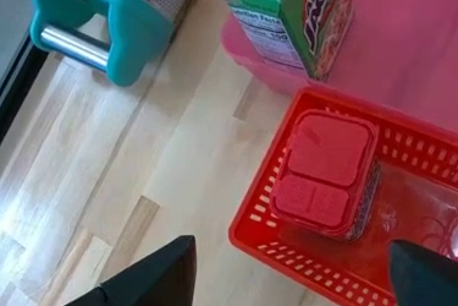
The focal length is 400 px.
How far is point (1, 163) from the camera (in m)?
0.406
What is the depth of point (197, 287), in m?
0.316
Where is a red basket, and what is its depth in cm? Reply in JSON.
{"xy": [340, 267], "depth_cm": 28.2}
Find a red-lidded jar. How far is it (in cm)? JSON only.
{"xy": [329, 170], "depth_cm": 21.4}
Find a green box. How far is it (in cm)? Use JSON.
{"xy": [291, 7], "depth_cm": 22.0}
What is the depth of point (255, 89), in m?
0.332
